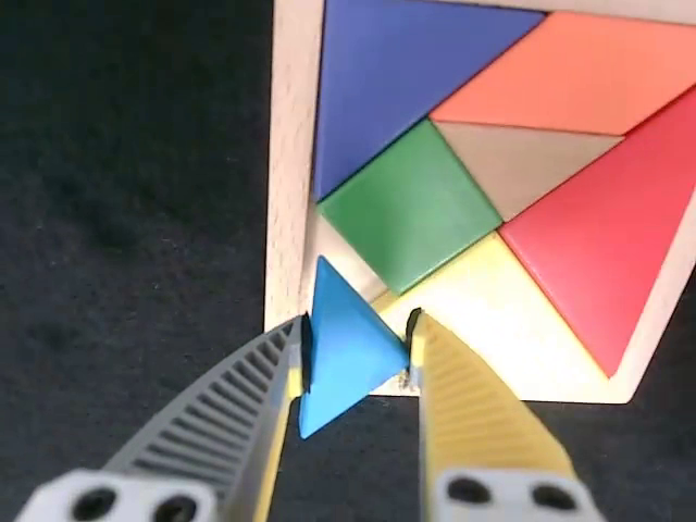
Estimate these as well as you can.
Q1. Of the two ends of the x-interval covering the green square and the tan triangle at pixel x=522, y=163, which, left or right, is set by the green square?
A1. left

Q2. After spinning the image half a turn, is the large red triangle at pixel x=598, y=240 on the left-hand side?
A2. yes

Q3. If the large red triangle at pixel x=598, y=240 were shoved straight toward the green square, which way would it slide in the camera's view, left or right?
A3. left

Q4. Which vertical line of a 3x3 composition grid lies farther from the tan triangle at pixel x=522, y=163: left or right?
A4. left

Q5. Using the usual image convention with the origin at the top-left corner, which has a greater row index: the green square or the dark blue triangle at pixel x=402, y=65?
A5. the green square

